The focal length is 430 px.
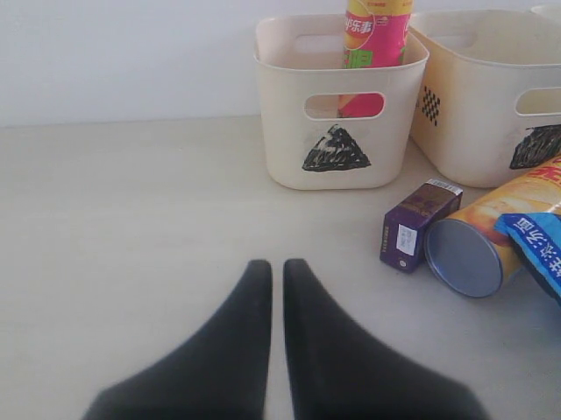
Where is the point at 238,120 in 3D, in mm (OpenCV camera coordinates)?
(-62, -109, 668)

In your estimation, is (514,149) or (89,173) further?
(89,173)

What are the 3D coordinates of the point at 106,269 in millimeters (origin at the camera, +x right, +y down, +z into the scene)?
(-157, 72, 395)

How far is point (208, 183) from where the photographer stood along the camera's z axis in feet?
1.69

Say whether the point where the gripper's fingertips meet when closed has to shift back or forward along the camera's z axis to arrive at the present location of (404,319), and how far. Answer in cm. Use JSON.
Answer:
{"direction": "forward", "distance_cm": 22.0}

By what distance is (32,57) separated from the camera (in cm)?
61.1

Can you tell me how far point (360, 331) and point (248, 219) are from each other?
1.250 ft

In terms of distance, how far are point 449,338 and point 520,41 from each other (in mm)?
453

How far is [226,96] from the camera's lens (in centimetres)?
66.3

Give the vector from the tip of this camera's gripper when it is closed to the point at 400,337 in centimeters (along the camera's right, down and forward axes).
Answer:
(8.9, 7.9, 20.7)

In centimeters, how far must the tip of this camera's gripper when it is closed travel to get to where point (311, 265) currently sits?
27.7

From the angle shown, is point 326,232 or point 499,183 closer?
point 326,232

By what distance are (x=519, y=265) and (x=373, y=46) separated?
254 millimetres

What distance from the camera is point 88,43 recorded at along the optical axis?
0.61 m

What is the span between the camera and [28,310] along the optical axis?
14.05 inches

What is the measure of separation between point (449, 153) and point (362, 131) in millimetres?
114

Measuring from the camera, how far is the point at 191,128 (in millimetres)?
648

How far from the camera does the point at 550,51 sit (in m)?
0.54

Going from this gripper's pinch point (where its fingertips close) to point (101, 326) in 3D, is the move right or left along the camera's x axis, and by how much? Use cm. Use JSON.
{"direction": "left", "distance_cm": 14.1}

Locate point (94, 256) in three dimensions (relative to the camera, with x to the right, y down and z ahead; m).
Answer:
(-0.174, 0.063, 0.410)

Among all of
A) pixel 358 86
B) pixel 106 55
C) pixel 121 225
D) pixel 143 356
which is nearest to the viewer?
pixel 143 356

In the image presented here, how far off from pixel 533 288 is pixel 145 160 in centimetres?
45.4

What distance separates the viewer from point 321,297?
91mm

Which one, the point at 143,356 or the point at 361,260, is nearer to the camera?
the point at 143,356

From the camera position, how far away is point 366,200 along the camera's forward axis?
47.7cm

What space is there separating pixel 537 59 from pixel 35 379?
0.64m

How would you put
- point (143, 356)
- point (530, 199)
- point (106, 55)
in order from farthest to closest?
point (106, 55) → point (530, 199) → point (143, 356)
